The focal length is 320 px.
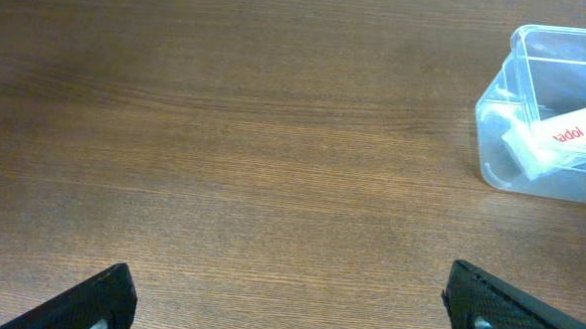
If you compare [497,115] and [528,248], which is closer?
[528,248]

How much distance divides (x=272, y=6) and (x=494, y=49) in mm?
301

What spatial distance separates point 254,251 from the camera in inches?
11.93

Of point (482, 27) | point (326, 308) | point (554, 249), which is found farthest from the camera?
point (482, 27)

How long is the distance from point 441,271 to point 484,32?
32.6 cm

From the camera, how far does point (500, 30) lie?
42.7cm

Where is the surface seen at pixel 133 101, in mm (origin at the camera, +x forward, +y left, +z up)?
(381, 188, 74)

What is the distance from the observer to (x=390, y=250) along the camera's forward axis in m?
0.302

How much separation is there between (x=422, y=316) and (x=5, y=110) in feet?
1.648

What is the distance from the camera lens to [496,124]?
14.15 inches

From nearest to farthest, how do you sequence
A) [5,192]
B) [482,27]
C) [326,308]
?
[326,308] < [5,192] < [482,27]

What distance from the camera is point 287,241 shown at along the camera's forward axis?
30.7cm

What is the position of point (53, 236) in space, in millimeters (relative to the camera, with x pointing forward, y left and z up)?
(311, 233, -70)

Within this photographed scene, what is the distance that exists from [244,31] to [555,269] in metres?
0.434

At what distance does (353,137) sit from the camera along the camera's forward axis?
14.02 inches

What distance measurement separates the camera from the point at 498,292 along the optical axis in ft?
0.238

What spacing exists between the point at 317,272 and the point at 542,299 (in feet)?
0.657

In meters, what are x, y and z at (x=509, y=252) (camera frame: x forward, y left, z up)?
(0.300, -0.204, -0.083)

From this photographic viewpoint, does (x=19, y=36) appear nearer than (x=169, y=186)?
No

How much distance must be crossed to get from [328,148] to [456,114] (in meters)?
0.154

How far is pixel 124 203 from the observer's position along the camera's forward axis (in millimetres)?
326

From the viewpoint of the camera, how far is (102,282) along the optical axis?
0.081 metres

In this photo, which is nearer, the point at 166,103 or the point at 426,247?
the point at 426,247
